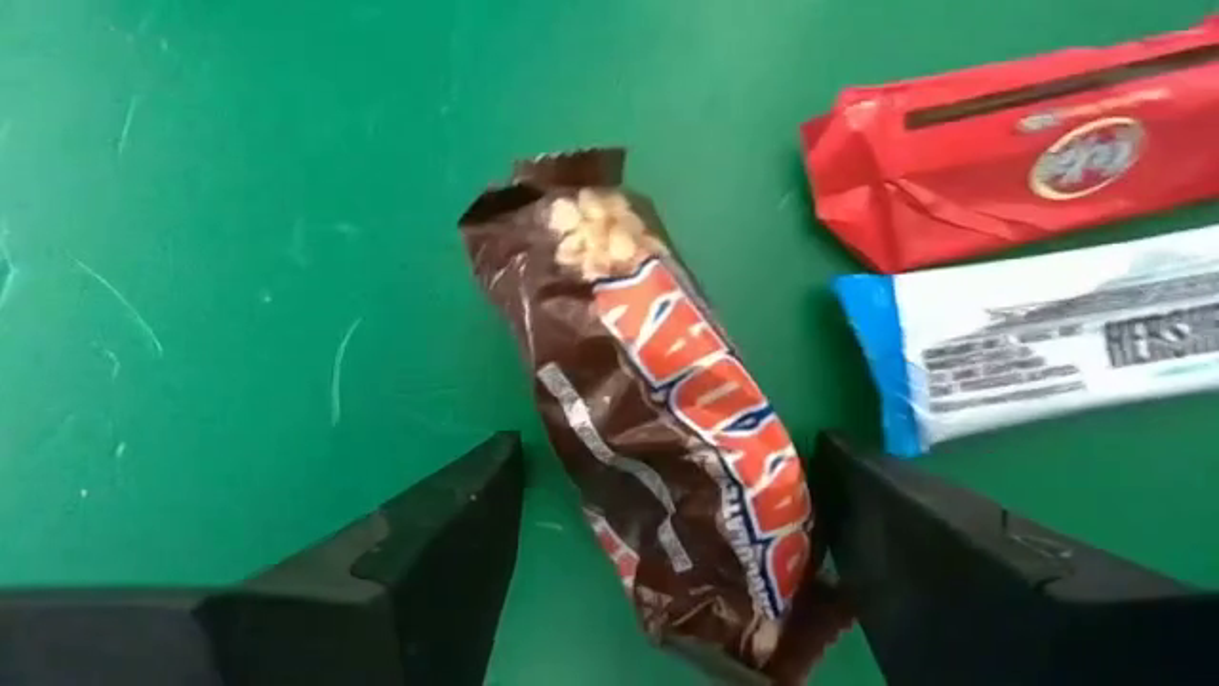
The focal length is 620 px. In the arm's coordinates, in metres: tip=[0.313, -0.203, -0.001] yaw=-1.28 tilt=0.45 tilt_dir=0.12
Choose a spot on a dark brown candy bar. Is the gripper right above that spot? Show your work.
Dark brown candy bar: at (667, 458)
Going straight down, the gripper lands at: (671, 456)
Gap right in the picture ≈ -0.004 m
Gap up in the picture ≈ 0.001 m
Picture right, in the arm's axes = (cos(yaw), sin(yaw)) = (cos(-1.28), sin(-1.28)) = (0.287, -0.958)
Picture up, in the arm's axes = (-sin(yaw), cos(yaw)) = (0.958, 0.287)
Move = gap right × picture right + gap up × picture up = -0.004 × (0.287, -0.958) + 0.001 × (0.958, 0.287) = (0.000, 0.004) m
New position = tip + move = (0.313, -0.203) + (0.000, 0.004) = (0.313, -0.199) m
Length of the move = √(0.000² + 0.004²) = 0.004 m
Lined up (within 0.02 m)? 0.004 < 0.02, so yes
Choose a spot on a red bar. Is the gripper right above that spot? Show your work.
Red bar: at (1010, 161)
Going straight down, the gripper lands at: (671, 456)
Gap right in the picture ≈ 0.059 m
Gap up in the picture ≈ 0.051 m
Picture right, in the arm's axes = (cos(yaw), sin(yaw)) = (cos(-1.28), sin(-1.28)) = (0.287, -0.958)
Picture up, in the arm's axes = (-sin(yaw), cos(yaw)) = (0.958, 0.287)
Move = gap right × picture right + gap up × picture up = 0.059 × (0.287, -0.958) + 0.051 × (0.958, 0.287) = (0.066, -0.042) m
New position = tip + move = (0.313, -0.203) + (0.066, -0.042) = (0.379, -0.245) m
Length of the move = √(0.066² + (-0.042)²) = 0.078 m
Lined up (within 0.02 m)? 0.078 ≥ 0.02, so no
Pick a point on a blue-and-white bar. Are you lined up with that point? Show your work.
Blue-and-white bar: at (1048, 343)
Going straight down, the gripper lands at: (671, 456)
Gap right in the picture ≈ 0.066 m
Gap up in the picture ≈ 0.020 m
Picture right, in the arm's axes = (cos(yaw), sin(yaw)) = (cos(-1.28), sin(-1.28)) = (0.287, -0.958)
Picture up, in the arm's axes = (-sin(yaw), cos(yaw)) = (0.958, 0.287)
Move = gap right × picture right + gap up × picture up = 0.066 × (0.287, -0.958) + 0.020 × (0.958, 0.287) = (0.038, -0.057) m
New position = tip + move = (0.313, -0.203) + (0.038, -0.057) = (0.351, -0.260) m
Length of the move = √(0.038² + (-0.057)²) = 0.069 m
Lined up (within 0.02 m)? 0.069 ≥ 0.02, so no
